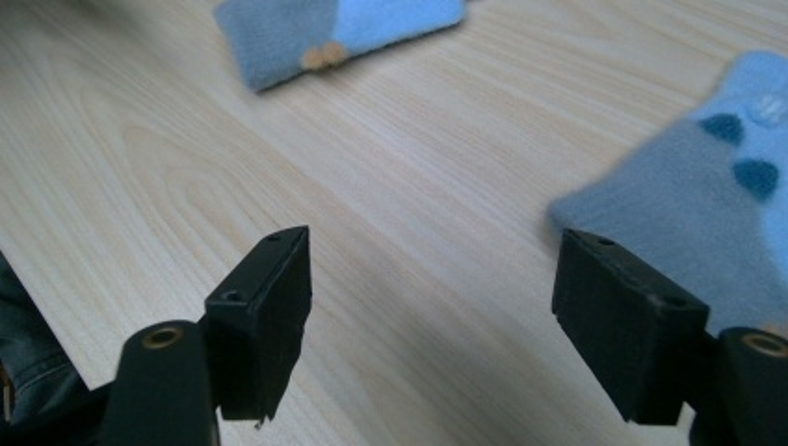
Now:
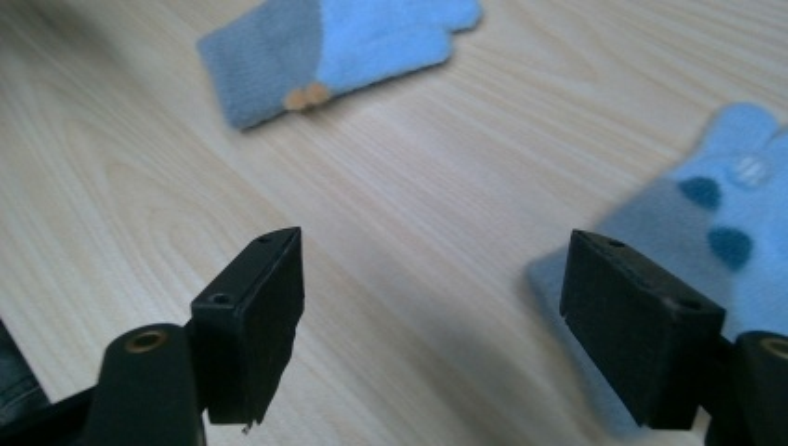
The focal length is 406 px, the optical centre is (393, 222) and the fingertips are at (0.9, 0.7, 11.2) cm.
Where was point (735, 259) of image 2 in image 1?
[762, 187]
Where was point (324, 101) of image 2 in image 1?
[340, 60]
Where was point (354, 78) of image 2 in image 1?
[369, 39]
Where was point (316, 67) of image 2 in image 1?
[332, 28]
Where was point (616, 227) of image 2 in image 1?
[638, 166]
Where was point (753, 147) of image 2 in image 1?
[772, 89]
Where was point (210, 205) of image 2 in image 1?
[227, 162]
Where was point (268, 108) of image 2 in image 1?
[285, 68]
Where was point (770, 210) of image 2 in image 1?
out of view
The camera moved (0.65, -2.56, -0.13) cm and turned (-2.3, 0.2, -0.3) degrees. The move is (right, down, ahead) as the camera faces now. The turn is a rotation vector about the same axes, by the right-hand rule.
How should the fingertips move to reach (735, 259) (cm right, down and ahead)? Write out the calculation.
Match in image 1: (762, 187)
Lens distortion: small
Without the rotation = (762, 187) rotated by (2.3, -0.2, 0.3) degrees = (761, 173)
Disparity in y = 173 - 259 = -86 px
Pixels from centre = 173 - 222 = -49 px
Depth = (focal length × move down - pixels from centre × move ahead) / disparity = (406 × (-2.56) - (-49) × (-0.13)) / (-86) = (-1039.36 - 6.37) / (-86) = -1045.73 / (-86) = 12.2 cm
Right of the camera = (x - centre x) × depth / focal length = (735 - 393) × 12.2 / 406 = 10.3 cm
Down from the camera = (y - centre y) × depth / focal length = (259 - 222) × 12.2 / 406 = 1.1 cm
Offset = (right, down, depth) - fingertips = (10.3, 1.1, 12.2) - (0.9, 0.7, 11.2) = (9.4, 0.4, 1.0) cm
If I closed now, would that point be between the fingertips? no
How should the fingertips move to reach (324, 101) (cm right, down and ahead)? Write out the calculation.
Match in image 1: (340, 60)
Lens distortion: small
Without the rotation = (340, 60) rotated by (2.3, -0.2, 0.3) degrees = (339, 40)
Disparity in y = 40 - 101 = -61 px
Pixels from centre = 40 - 222 = -182 px
Depth = (focal length × move down - pixels from centre × move ahead) / disparity = (406 × (-2.56) - (-182) × (-0.13)) / (-61) = (-1039.36 - 23.66) / (-61) = -1063.02 / (-61) = 17.4 cm
Right of the camera = (x - centre x) × depth / focal length = (324 - 393) × 17.4 / 406 = -3.0 cm
Down from the camera = (y - centre y) × depth / focal length = (101 - 222) × 17.4 / 406 = -5.2 cm
Offset = (right, down, depth) - fingertips = (-3.0, -5.2, 17.4) - (0.9, 0.7, 11.2) = (-3.9, -5.9, 6.2) cm
If I closed now, would that point be between the fingertips? no
